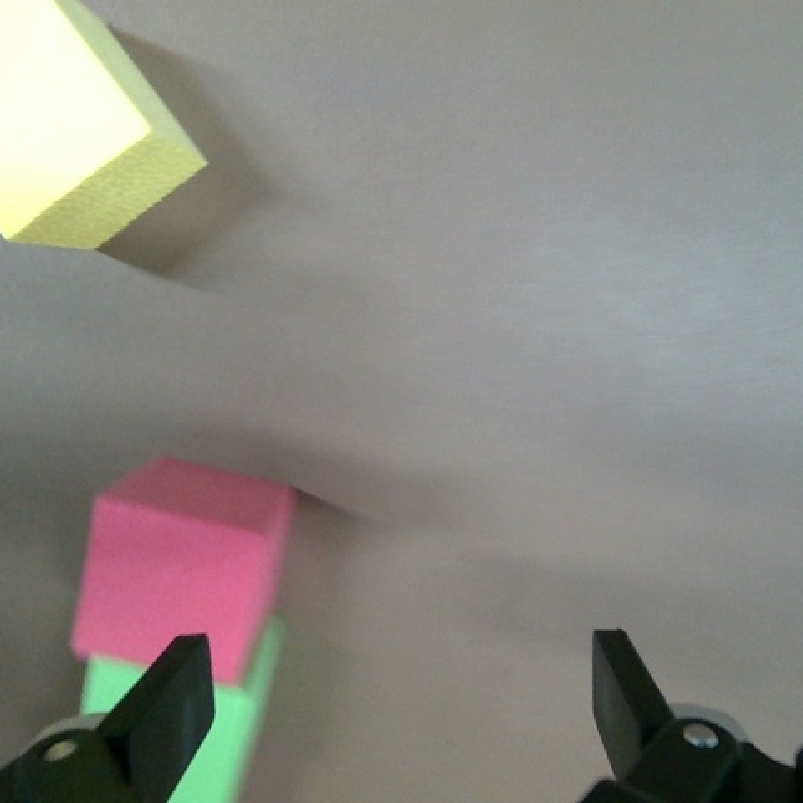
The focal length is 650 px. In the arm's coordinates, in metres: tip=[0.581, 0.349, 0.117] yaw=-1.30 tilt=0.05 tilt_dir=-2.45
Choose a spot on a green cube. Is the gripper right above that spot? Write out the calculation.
Green cube: at (214, 777)
Where the gripper would land: (414, 496)
Offset right in the image: about -0.072 m
Offset up in the image: about -0.085 m
Image right, in the arm's axes = (cos(yaw), sin(yaw)) = (cos(-1.30), sin(-1.30)) = (0.267, -0.964)
Image up, in the arm's axes = (-sin(yaw), cos(yaw)) = (0.964, 0.267)
Move = offset right * image right + offset up * image up = -0.072 * (0.267, -0.964) + (-0.085) * (0.964, 0.267) = (-0.101, 0.047) m
New position = tip + move = (0.581, 0.349) + (-0.101, 0.047) = (0.480, 0.396) m
Length of the move = sqrt((-0.101)^2 + 0.047^2) = 0.111 m
Lined up (within 0.02 m)? 0.111 >= 0.02, so no
